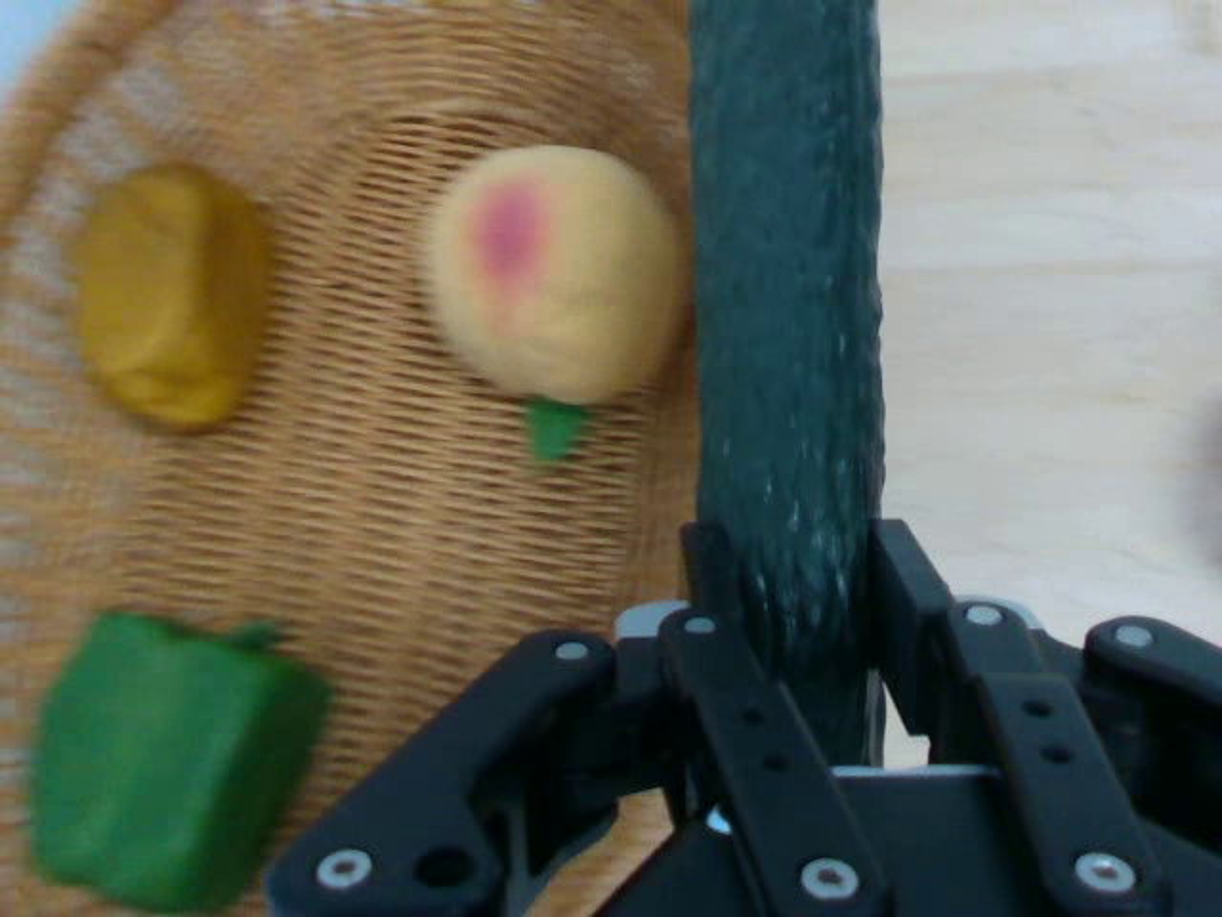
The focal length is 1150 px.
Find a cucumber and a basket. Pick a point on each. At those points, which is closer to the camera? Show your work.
Cucumber: at (787, 109), depth: about 19.1 cm
Basket: at (371, 511), depth: about 38.5 cm
Depths: 19.1 < 38.5
Answer: cucumber
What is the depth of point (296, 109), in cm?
41.5
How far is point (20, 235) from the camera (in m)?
0.385
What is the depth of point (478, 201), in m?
0.329
